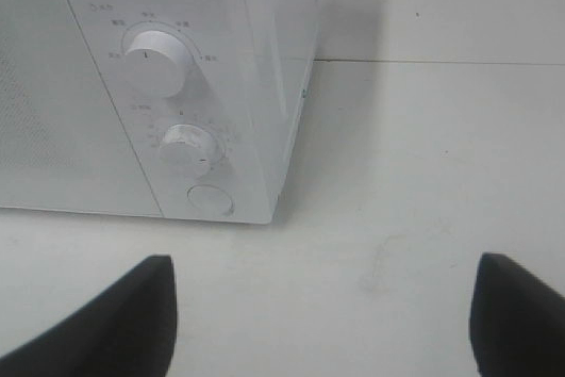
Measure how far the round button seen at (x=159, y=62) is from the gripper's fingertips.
Estimated at 22.6 centimetres.

